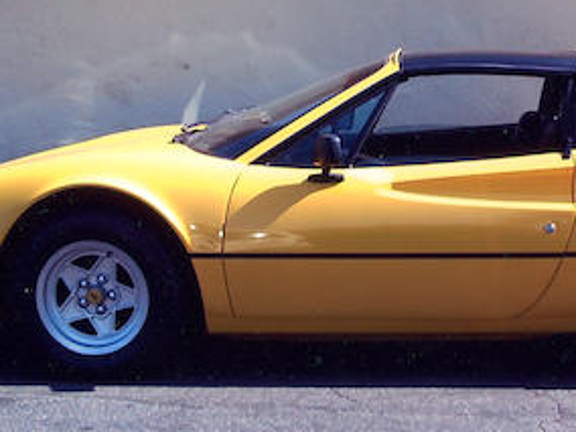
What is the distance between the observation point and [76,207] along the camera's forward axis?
5248 millimetres

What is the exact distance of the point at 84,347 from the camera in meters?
5.25

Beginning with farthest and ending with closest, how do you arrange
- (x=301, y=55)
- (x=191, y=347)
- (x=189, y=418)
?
(x=301, y=55) → (x=191, y=347) → (x=189, y=418)

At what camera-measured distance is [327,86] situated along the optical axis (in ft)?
18.5

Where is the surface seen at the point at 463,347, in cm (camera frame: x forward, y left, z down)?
(567, -77, 58)

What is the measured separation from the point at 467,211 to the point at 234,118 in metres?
1.37

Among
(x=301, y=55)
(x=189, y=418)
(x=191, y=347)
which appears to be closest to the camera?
(x=189, y=418)

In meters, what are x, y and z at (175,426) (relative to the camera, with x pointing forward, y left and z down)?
(4.62, 0.40, 0.75)

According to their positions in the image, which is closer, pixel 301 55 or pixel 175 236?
pixel 175 236

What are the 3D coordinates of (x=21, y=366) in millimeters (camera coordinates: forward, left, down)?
(5463, 1093, 620)

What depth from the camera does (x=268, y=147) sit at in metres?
5.23

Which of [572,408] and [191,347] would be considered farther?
[191,347]

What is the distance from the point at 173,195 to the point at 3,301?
2.64ft

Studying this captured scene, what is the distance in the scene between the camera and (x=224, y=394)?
16.5ft

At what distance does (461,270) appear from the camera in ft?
16.3

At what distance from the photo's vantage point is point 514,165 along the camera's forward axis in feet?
16.5

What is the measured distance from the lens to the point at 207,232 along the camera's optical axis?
16.6 ft

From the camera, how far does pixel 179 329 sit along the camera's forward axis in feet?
16.9

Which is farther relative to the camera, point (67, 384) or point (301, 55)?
point (301, 55)

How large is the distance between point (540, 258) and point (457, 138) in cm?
83

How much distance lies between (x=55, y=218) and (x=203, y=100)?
9.13ft

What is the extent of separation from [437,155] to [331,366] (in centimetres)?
99

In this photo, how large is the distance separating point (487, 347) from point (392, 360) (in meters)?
0.47
